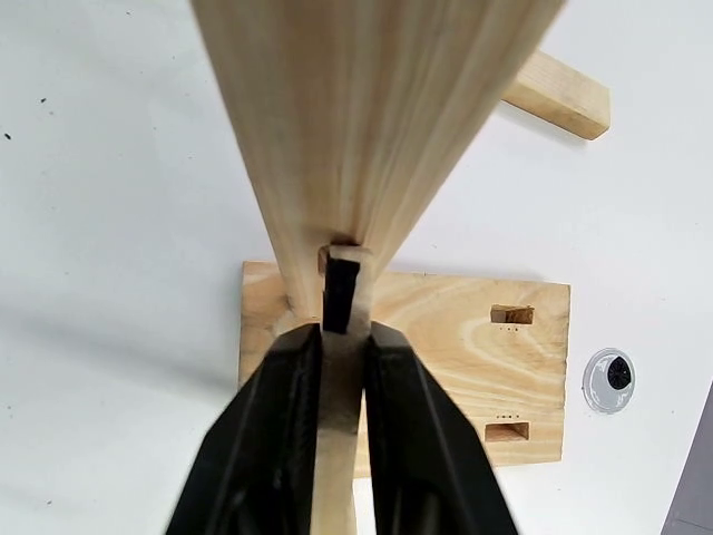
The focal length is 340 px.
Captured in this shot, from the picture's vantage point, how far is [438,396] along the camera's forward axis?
6.5 cm

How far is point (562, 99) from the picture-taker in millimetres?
234

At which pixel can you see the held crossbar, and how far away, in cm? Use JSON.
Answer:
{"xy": [341, 390], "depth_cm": 8.8}

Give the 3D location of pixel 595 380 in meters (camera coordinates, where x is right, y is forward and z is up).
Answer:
(0.196, 0.275, -0.072)

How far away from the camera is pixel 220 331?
18.1cm

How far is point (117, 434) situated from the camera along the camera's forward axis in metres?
0.171

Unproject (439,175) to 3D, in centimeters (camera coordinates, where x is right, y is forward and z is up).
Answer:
(1.7, 6.8, 2.3)

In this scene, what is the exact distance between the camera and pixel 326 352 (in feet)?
0.284

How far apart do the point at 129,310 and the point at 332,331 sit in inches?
5.47

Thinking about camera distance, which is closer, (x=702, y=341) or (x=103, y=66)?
(x=103, y=66)

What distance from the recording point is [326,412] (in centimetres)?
8.8

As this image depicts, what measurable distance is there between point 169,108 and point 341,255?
0.532ft

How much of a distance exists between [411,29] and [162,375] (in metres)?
0.185

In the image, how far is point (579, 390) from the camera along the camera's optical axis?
27.0 centimetres

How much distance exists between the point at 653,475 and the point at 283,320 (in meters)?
0.353

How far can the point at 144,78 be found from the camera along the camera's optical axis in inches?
6.91

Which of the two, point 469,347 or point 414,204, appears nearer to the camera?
point 414,204
